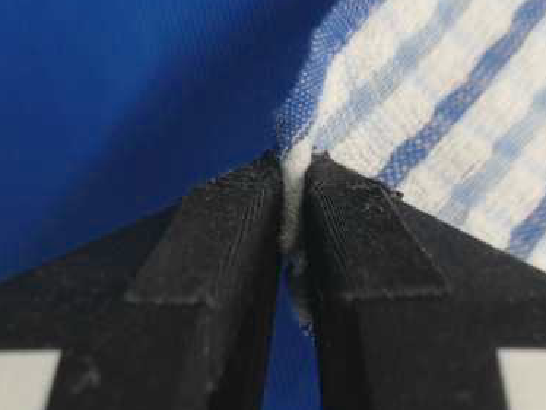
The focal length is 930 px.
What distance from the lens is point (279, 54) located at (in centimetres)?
19.0

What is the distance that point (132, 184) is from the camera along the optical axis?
18.6cm

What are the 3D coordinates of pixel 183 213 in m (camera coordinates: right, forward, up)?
(-0.012, 0.125, -0.001)

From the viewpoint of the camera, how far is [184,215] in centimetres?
12.5

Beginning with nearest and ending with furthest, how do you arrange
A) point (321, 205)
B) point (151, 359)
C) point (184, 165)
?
point (151, 359) < point (321, 205) < point (184, 165)

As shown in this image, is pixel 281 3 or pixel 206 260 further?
pixel 281 3

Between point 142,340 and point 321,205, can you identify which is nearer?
point 142,340

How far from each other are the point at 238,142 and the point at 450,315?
101mm

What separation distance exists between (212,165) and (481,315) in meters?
0.102

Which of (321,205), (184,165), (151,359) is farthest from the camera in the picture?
(184,165)

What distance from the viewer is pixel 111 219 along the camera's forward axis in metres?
0.184

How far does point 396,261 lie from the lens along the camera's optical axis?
0.105 m

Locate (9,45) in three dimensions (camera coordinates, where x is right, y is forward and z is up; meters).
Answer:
(-0.056, 0.196, 0.034)

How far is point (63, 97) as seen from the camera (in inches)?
7.56

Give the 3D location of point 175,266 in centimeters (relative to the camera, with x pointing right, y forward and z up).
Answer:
(-1.1, 10.6, -0.7)

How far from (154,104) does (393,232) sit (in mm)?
89

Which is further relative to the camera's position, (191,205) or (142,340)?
(191,205)

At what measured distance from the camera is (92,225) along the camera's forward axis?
0.184 metres

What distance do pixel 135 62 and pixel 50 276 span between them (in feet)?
0.325

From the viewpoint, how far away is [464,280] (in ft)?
0.320

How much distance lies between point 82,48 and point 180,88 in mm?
23

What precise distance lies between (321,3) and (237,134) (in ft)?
0.109

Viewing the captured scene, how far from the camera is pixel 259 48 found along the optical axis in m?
0.191
